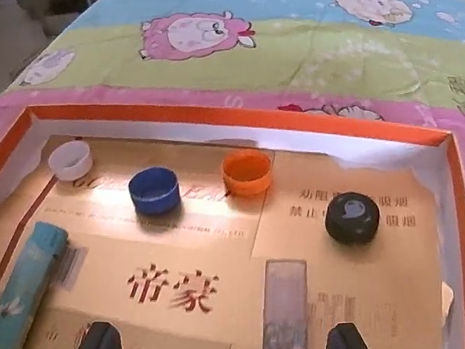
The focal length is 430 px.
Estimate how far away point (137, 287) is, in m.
0.225
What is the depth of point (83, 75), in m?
0.379
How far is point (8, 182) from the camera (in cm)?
28.4
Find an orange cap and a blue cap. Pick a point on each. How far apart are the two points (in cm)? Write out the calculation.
Orange cap: at (248, 166), depth ≈ 27.0 cm
Blue cap: at (155, 189), depth ≈ 25.8 cm
Gap across the image ≈ 5.8 cm
Depth gap = 27.0 - 25.8 = 1.2 cm
Straight-line distance = sqrt(gap across the image^2 + depth gap^2) = sqrt(5.8^2 + 1.2^2) = 5.9 cm
